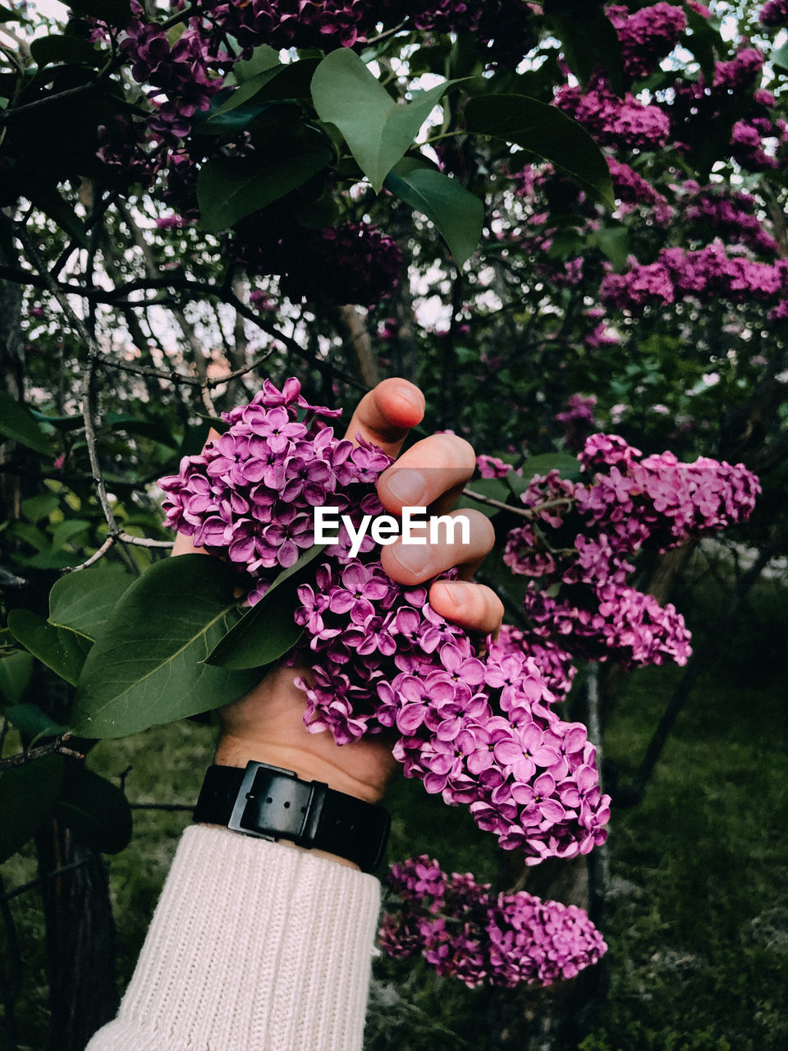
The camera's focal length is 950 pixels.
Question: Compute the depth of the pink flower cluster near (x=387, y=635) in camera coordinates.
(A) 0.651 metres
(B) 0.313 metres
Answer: B

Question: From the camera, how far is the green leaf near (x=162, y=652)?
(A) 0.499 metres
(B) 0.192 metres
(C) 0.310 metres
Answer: C

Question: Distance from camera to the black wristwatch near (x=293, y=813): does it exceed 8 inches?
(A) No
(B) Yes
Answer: B

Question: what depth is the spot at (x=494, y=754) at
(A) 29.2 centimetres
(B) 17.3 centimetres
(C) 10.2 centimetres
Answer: A

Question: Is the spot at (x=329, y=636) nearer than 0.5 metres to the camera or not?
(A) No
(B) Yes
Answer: B

